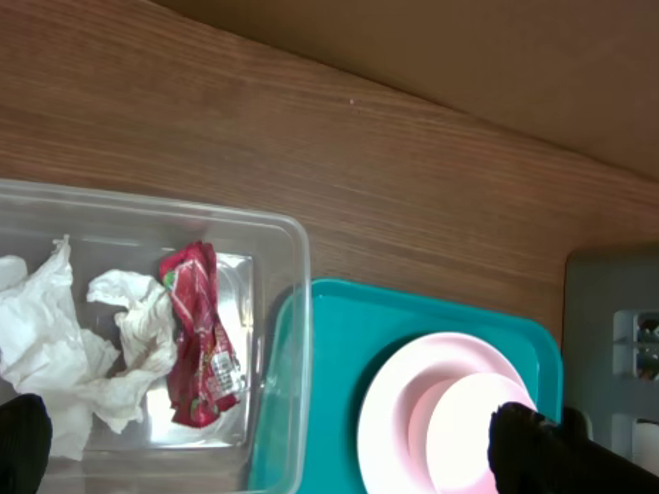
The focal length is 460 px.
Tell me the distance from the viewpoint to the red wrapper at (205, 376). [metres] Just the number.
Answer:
0.344
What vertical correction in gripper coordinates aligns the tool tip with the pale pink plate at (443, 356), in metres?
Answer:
0.199 down
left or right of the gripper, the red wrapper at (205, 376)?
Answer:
left
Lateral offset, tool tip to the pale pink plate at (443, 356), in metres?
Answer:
0.158 to the right
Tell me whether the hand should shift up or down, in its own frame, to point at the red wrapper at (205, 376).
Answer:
down
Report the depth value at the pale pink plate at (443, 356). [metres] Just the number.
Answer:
0.429
